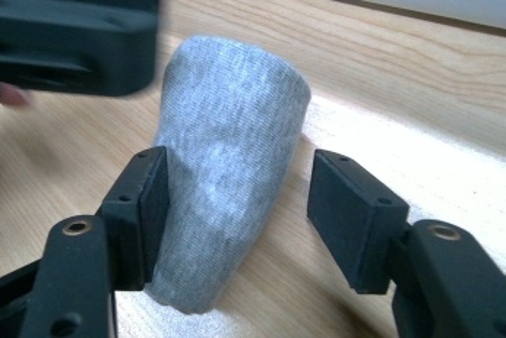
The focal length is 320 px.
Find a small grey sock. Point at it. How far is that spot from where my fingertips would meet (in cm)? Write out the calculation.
Where the fingertips would meet: pixel (238, 180), depth: about 11.2 cm
Small grey sock: pixel (236, 94), depth: about 8.6 cm
Ahead = object depth - fingertip depth = 8.6 - 11.2 = -2.6 cm
Right of the fingertips: about -0.3 cm
Down from the fingertips: about -2.5 cm
Total distance = sqrt(ahead^2 + right^2 + down^2) = sqrt((-2.6)^2 + (-0.3)^2 + (-2.5)^2) = 3.6 cm
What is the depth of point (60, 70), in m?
0.077
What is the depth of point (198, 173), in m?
0.086
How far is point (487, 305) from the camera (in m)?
0.046
